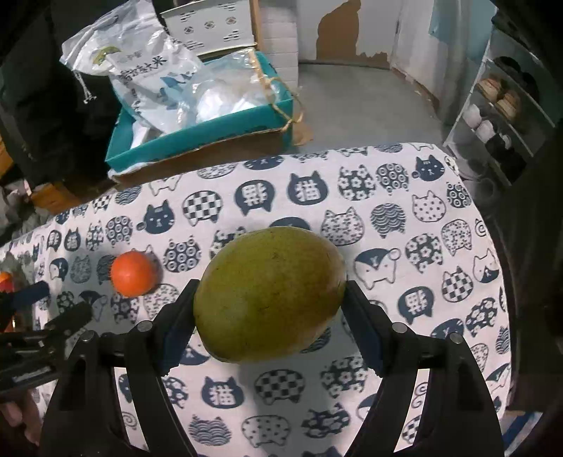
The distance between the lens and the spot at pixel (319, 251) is 0.093 m.
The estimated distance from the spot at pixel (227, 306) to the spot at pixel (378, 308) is 0.064 m.
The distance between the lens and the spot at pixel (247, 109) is 0.303 m.
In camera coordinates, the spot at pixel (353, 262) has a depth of 0.184 m.
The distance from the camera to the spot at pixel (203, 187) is 0.207 m.
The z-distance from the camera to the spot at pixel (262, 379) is 0.149 m.
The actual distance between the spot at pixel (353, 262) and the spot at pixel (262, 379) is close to 0.130 m.
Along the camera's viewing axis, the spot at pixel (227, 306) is 0.080 m out.
